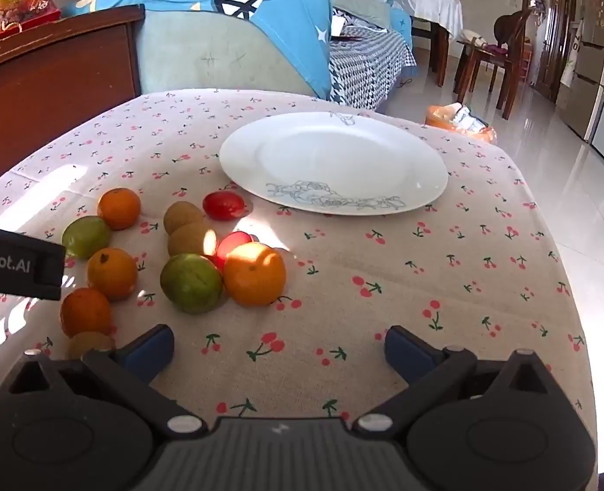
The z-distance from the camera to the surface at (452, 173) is 30.3 centimetres.
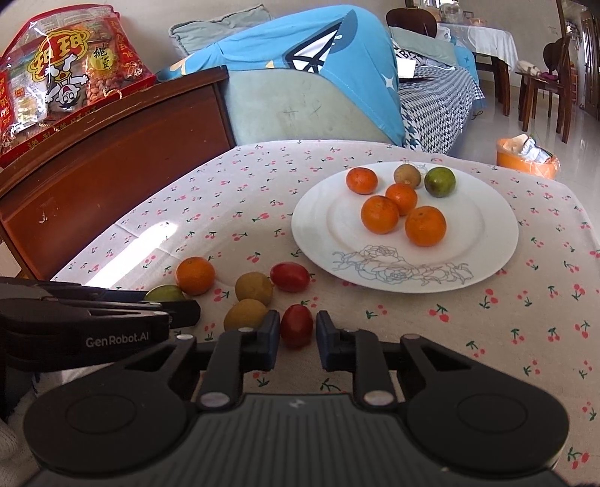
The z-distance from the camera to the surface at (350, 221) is 24.6 centimetres.
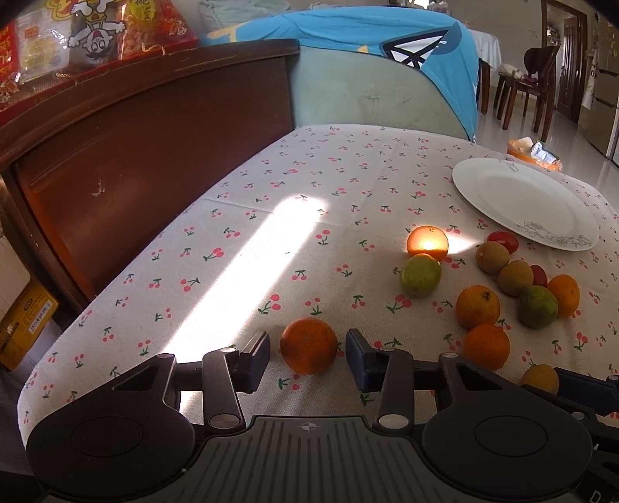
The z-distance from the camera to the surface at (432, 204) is 27.8 centimetres.
